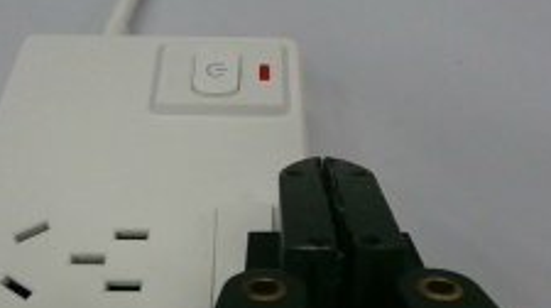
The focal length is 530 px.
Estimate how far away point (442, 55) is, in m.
0.199
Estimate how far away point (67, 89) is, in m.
0.150
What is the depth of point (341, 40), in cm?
20.2
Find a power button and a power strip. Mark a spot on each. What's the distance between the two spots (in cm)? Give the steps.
Power button: at (216, 62), depth ≈ 15.4 cm
Power strip: at (145, 138), depth ≈ 14.0 cm
Offset across the image ≈ 2.8 cm
Depth offset = 15.4 - 14.0 = 1.4 cm
Distance = sqrt(offset across the image^2 + depth offset^2) = sqrt(2.8^2 + 1.4^2) = 3.1 cm
